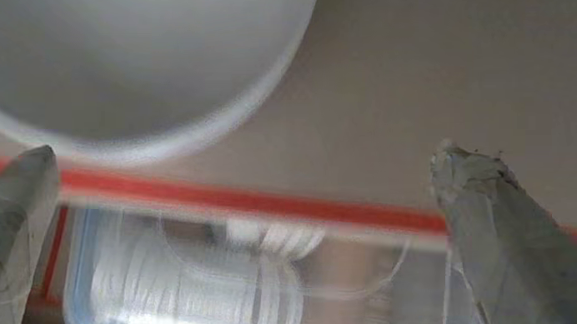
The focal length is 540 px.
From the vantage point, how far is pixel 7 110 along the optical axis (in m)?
0.14

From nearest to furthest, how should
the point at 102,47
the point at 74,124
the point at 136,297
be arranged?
the point at 74,124, the point at 102,47, the point at 136,297

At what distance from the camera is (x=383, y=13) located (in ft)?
0.75

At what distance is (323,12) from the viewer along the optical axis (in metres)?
0.23

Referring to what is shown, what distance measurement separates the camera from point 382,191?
0.669 ft

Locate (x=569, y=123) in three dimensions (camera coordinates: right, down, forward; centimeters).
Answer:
(10.2, -1.4, 21.7)

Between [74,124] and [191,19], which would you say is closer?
[74,124]

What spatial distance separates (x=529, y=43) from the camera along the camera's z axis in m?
0.23

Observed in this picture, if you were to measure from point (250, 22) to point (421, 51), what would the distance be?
72 millimetres

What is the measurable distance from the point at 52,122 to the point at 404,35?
14.1cm

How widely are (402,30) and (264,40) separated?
0.07 metres

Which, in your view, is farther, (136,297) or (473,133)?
(136,297)

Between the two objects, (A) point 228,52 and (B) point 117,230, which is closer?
(A) point 228,52

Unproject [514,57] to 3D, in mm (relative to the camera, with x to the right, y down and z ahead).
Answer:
(85, -40, 224)

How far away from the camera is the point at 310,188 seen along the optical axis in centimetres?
20.2

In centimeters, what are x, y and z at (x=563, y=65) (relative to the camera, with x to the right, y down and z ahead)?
(10.3, -3.6, 22.4)

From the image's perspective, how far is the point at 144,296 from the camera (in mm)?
379

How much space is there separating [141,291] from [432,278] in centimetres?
21.7

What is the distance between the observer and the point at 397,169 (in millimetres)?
207

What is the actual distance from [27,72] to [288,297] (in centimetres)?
28.0

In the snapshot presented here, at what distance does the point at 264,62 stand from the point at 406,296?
28.4cm

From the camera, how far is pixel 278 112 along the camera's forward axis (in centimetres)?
21.1

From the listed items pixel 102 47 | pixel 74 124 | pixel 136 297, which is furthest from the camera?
pixel 136 297
